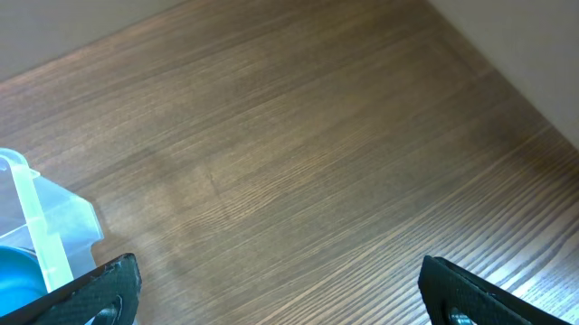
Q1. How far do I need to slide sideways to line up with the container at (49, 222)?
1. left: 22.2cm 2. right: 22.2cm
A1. 1

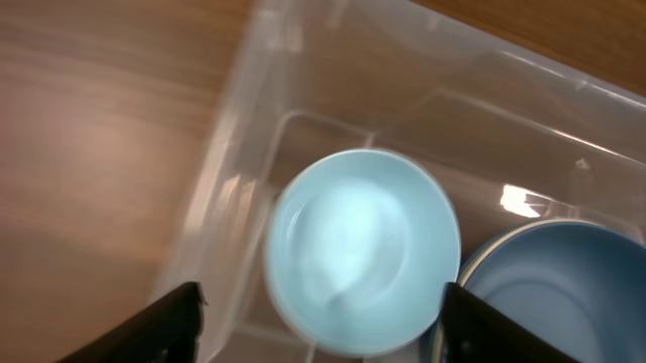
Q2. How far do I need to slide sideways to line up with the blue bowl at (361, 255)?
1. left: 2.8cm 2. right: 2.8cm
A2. 2

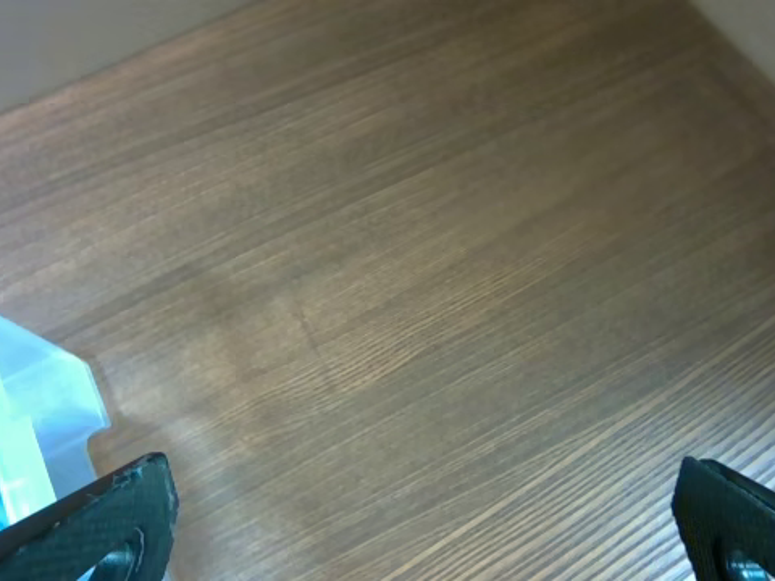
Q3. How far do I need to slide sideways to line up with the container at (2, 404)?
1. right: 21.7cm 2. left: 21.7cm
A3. 2

